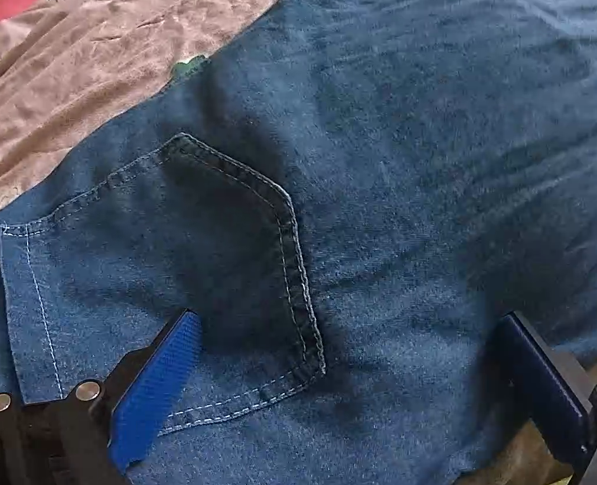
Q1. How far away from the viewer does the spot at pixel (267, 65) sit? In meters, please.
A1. Roughly 0.138 meters from the viewpoint.

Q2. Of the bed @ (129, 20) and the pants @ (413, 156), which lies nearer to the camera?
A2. Pretty sure it's the pants.

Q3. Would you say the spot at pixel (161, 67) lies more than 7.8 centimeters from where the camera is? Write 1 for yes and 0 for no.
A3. 1

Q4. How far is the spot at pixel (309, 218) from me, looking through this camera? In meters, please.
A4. It's about 0.109 meters away.

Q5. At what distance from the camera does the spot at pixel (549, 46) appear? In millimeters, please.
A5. Maybe 117 millimeters.

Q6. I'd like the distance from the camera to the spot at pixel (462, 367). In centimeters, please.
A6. It's about 8.7 centimeters away.

